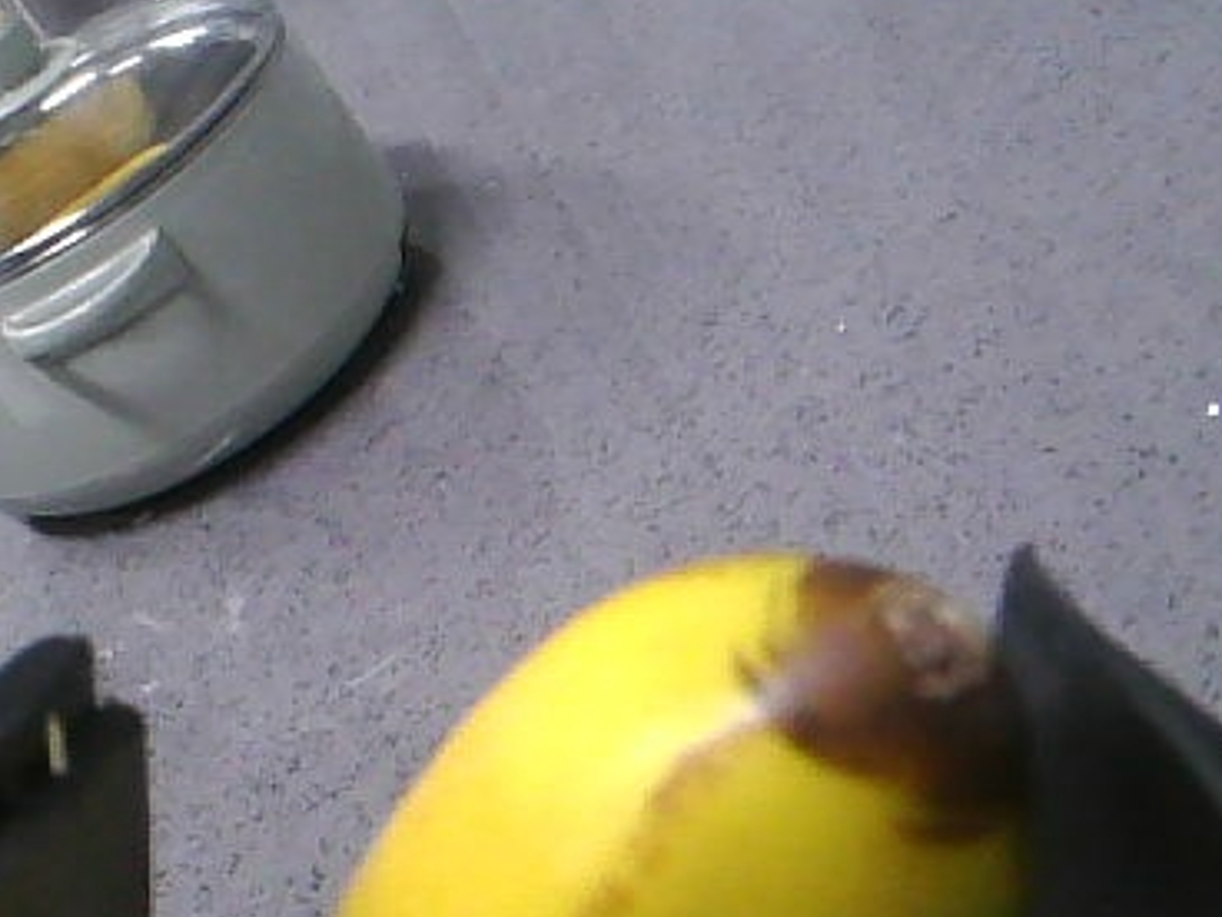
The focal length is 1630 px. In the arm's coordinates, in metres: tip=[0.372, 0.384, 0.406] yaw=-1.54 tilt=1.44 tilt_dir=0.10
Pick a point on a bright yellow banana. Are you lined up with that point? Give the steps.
Bright yellow banana: pixel (695, 882)
Going straight down, the gripper lands: below the picture
Error right in the picture ≈ 0.013 m
Error up in the picture ≈ -0.025 m (measured in the arm's xy plane; from this camera angle, the point appears above the landing spot)
Picture right, in the arm's axes = (cos(yaw), sin(yaw)) = (cos(-1.54), sin(-1.54)) = (0.031, -1.000)
Picture up, in the arm's axes = (-sin(yaw), cos(yaw)) = (1.000, 0.031)
Move = error right * picture right + error up * picture up = 0.013 * (0.031, -1.000) + (-0.025) * (1.000, 0.031) = (-0.025, -0.014) m
New position = tip + move = (0.372, 0.384) + (-0.025, -0.014) = (0.347, 0.370) m
Distance to move = sqrt((-0.025)^2 + (-0.014)^2) = 0.029 m
Lined up (within 0.02 m)? 0.029 >= 0.02, so no
